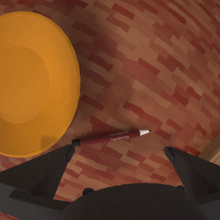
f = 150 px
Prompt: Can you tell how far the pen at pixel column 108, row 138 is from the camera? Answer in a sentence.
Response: Seen from the camera, the pen at pixel column 108, row 138 lies at a depth of 16.3 cm.

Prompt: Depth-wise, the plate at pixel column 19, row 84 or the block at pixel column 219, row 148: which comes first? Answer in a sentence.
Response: From the camera's viewpoint, the closer of the plate at pixel column 19, row 84 and the block at pixel column 219, row 148 is the plate.

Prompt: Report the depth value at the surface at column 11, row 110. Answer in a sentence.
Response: The range from the camera to the surface at column 11, row 110 is 14.6 cm.

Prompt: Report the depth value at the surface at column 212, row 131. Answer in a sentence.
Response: From the lens, the surface at column 212, row 131 is about 19.3 cm away.

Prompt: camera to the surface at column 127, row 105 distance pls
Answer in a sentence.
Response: From where the picture was taken, the surface at column 127, row 105 is about 16.7 cm away.

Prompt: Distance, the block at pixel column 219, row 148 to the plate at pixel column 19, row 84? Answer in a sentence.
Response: Taking depth into account, the block at pixel column 219, row 148 and the plate at pixel column 19, row 84 are 27.5 cm apart.

